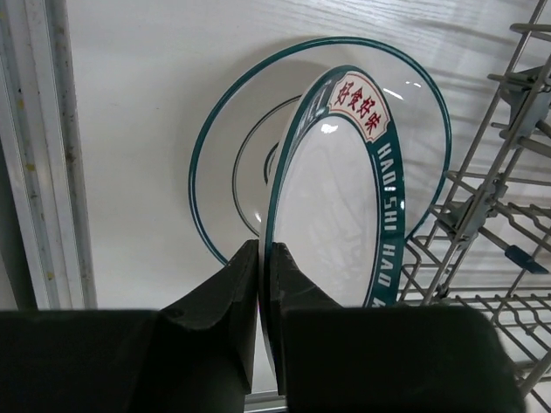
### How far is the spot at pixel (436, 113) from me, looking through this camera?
26.1 cm

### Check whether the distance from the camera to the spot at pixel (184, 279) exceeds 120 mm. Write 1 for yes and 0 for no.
1

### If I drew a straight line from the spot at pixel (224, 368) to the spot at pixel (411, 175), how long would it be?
25.6 cm

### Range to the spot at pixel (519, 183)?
32.3 cm

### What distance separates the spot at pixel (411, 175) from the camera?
28.2 cm

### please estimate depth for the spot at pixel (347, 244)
23.2 cm

